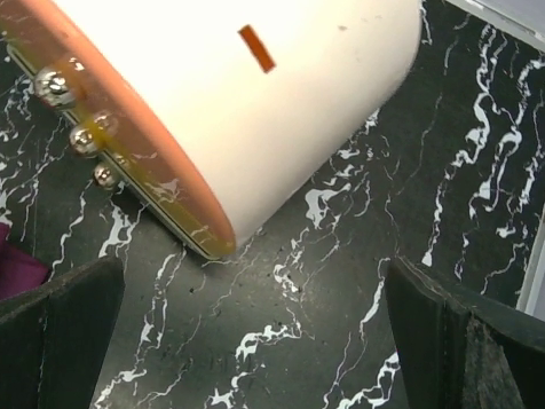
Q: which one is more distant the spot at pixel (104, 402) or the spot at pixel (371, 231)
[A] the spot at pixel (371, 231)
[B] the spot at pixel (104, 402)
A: [A]
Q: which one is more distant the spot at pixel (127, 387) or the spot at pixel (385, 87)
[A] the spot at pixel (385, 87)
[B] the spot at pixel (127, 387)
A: [B]
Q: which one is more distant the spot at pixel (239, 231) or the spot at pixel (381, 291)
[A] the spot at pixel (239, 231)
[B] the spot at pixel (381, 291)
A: [B]
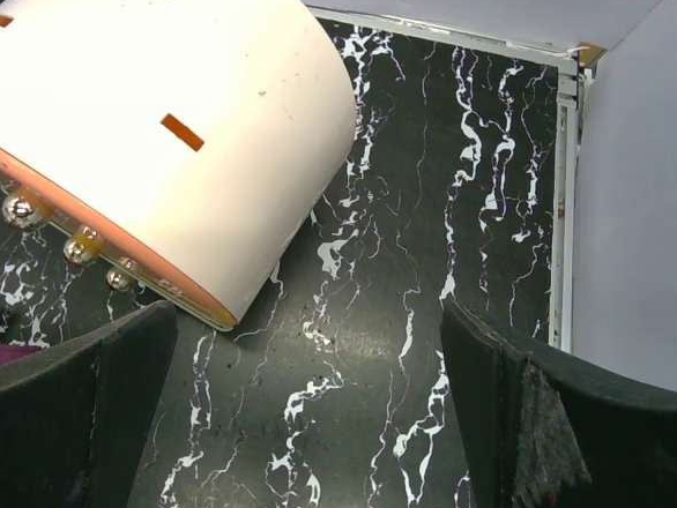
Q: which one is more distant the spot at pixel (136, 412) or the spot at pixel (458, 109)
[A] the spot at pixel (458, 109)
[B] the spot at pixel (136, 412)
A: [A]
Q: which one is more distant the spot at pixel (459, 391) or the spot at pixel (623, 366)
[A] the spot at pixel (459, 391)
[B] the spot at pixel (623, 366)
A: [B]
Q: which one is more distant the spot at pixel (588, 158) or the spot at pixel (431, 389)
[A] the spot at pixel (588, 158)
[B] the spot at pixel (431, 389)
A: [A]
